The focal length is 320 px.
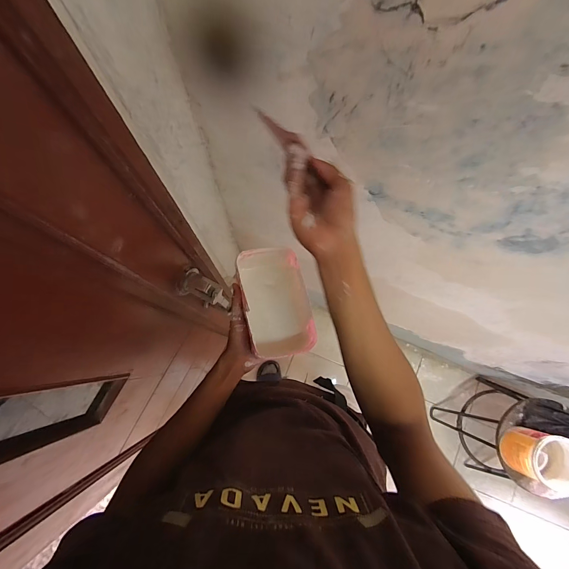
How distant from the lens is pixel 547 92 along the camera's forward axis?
1.048ft

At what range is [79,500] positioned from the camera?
0.542 m

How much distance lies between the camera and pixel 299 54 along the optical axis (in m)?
0.384

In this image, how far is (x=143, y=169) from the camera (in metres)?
0.292

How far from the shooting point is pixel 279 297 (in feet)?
1.887

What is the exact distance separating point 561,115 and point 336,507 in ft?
1.403

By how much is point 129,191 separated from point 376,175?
0.376 m

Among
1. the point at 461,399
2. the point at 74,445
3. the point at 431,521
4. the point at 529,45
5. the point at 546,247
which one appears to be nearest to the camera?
the point at 431,521

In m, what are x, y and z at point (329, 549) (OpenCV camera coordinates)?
(0.031, 0.186, 0.213)

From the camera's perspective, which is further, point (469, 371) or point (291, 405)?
point (469, 371)

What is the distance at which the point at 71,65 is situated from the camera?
0.186 meters

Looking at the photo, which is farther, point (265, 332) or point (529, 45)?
point (265, 332)

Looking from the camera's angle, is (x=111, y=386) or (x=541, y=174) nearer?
(x=541, y=174)

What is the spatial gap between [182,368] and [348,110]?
768 millimetres

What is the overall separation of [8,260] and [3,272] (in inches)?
0.57

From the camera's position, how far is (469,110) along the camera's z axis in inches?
14.43

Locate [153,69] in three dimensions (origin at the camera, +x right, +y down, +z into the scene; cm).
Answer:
(-17.4, -28.1, 43.3)

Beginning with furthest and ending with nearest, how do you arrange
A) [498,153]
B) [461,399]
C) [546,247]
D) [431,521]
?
[461,399] > [546,247] > [498,153] > [431,521]

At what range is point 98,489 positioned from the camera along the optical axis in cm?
58.4

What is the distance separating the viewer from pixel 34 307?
35.6 centimetres

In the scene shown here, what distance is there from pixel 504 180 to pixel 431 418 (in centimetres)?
142.0

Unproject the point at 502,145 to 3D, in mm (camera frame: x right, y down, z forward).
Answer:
(251, -159, 389)

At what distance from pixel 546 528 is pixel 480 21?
2022 millimetres
